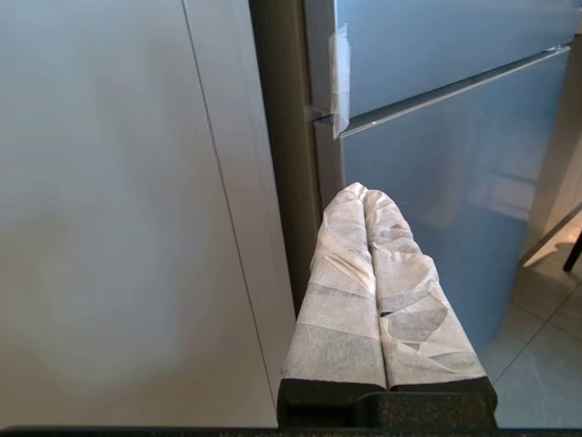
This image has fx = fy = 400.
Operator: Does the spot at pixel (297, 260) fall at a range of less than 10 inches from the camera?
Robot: No.
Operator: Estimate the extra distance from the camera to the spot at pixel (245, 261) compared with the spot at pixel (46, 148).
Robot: Roughly 7 inches.
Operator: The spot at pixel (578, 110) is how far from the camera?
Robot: Roughly 43 inches.
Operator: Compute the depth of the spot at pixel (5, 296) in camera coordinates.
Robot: Roughly 14 inches.
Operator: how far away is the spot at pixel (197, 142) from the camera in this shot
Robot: Roughly 17 inches.
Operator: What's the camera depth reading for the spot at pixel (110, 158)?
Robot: Roughly 15 inches.
